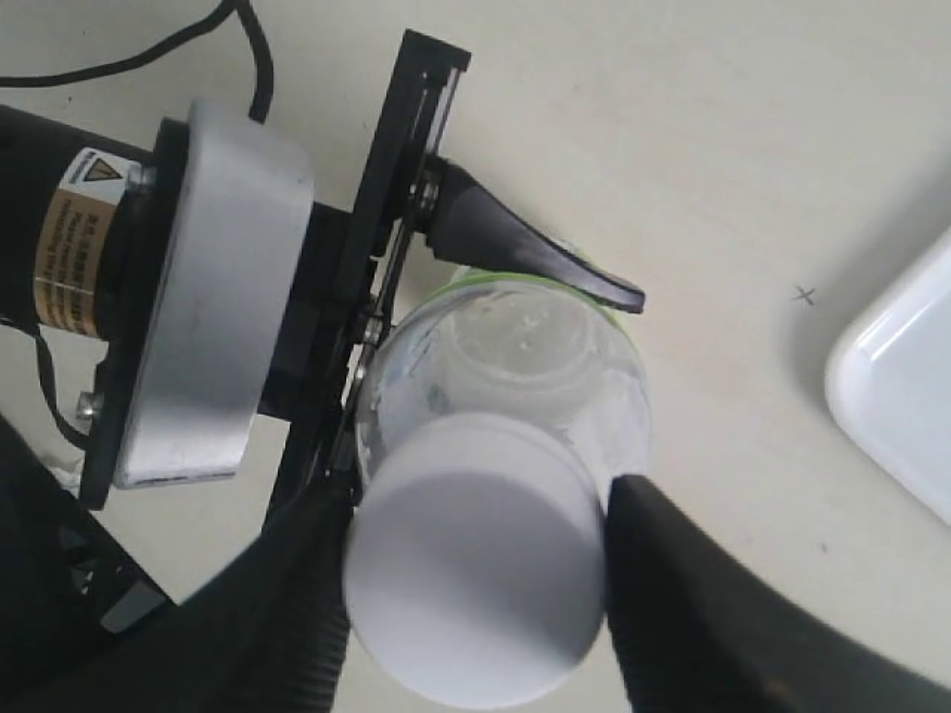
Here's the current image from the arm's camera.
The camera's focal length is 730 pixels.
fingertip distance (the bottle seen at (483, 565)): 1.7 centimetres
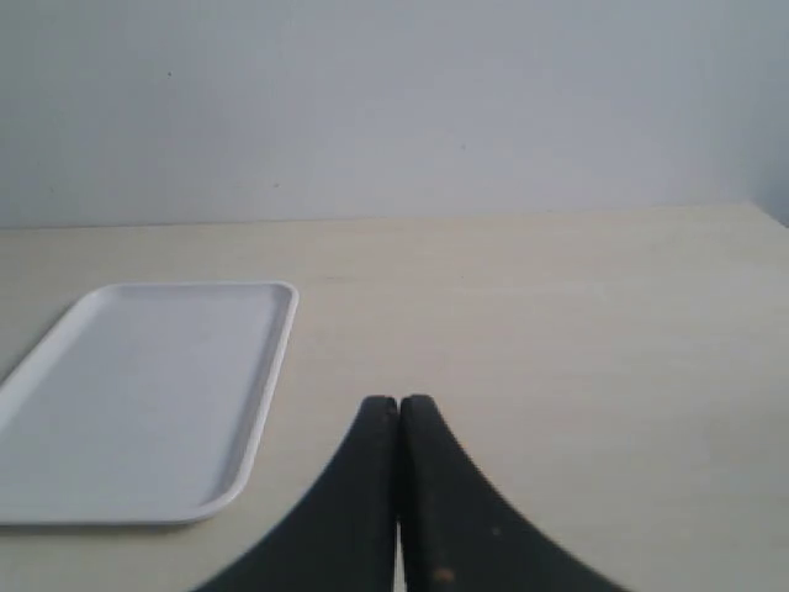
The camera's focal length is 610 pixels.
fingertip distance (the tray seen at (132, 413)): 35.3 centimetres
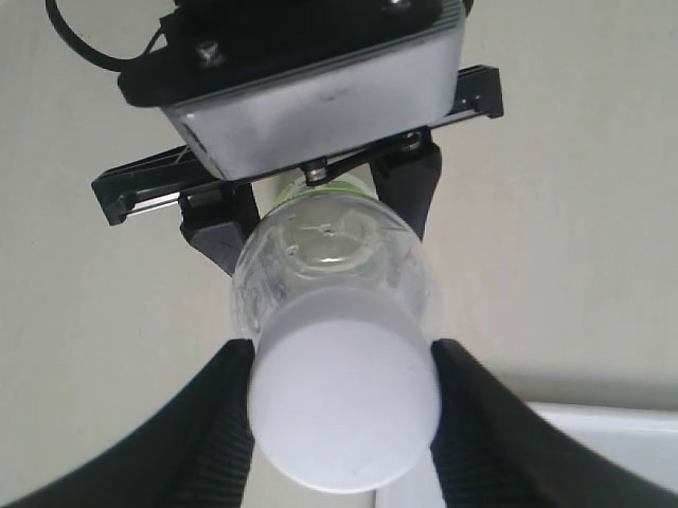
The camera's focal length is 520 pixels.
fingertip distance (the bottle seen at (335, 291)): 2.3 centimetres
